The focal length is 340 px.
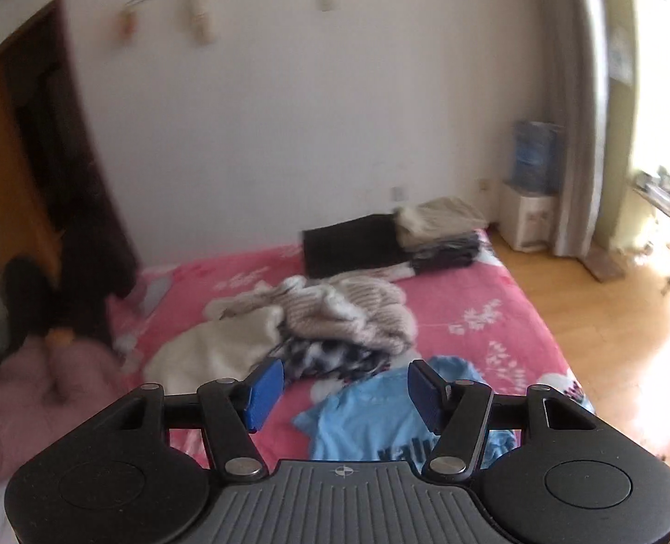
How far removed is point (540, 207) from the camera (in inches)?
62.79

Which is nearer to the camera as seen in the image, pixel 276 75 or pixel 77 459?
pixel 77 459

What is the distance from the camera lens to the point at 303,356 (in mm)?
661

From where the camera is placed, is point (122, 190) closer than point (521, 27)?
No

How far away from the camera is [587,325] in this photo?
128.3 cm

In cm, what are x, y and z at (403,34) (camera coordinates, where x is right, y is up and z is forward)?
(31.3, 112.7, 134.6)

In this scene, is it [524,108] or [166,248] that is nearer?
[524,108]

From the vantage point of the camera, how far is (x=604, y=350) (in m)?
1.147

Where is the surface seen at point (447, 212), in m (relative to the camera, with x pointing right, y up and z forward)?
(0.336, 0.182, 1.004)

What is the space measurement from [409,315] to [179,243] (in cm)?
164.8

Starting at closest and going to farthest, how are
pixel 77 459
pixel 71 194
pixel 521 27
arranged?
pixel 77 459 → pixel 521 27 → pixel 71 194

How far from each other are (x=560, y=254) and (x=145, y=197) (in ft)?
7.766

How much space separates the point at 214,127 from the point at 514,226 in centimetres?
167.8

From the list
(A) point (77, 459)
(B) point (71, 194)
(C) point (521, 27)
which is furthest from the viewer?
(B) point (71, 194)

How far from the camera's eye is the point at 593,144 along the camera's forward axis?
1248 millimetres

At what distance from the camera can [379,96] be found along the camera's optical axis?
152.5 cm

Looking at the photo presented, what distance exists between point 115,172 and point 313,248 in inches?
57.14

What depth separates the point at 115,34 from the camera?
1.180 m

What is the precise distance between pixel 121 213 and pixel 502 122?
2.230m

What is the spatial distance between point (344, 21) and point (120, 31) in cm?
112.6

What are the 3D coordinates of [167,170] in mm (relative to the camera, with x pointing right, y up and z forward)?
(-906, 556, 1679)

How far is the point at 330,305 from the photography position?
2.234ft

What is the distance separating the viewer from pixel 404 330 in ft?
2.346
